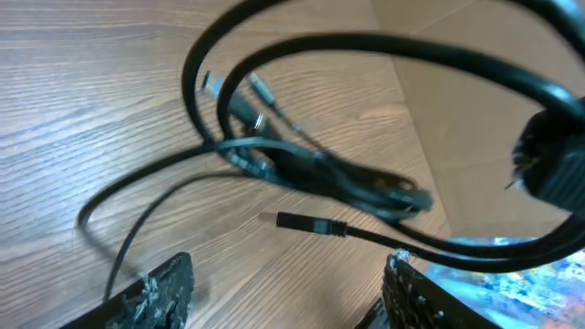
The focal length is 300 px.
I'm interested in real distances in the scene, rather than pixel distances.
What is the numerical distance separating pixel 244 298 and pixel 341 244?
0.736 feet

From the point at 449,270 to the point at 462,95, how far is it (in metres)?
0.559

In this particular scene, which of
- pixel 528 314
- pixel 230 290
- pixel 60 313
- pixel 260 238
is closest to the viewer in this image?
pixel 60 313

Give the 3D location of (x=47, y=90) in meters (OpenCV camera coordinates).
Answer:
(-0.270, -0.081, 0.323)

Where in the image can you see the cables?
(311, 169)

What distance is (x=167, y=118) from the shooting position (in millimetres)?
404

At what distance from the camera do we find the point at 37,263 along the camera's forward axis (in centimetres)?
29.1

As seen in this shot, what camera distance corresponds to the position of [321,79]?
24.82 inches

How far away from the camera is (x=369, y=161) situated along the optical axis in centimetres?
68.6

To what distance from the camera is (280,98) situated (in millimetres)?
543

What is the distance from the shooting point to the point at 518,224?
765 millimetres

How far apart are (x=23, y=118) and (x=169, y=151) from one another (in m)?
0.150

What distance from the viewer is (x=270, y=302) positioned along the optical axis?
0.450 meters

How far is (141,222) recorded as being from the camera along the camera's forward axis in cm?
35.8

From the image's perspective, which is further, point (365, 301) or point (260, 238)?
point (365, 301)

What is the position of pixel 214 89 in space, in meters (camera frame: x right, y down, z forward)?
(-0.122, -0.117, 0.459)

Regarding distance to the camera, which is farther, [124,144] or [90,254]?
[124,144]
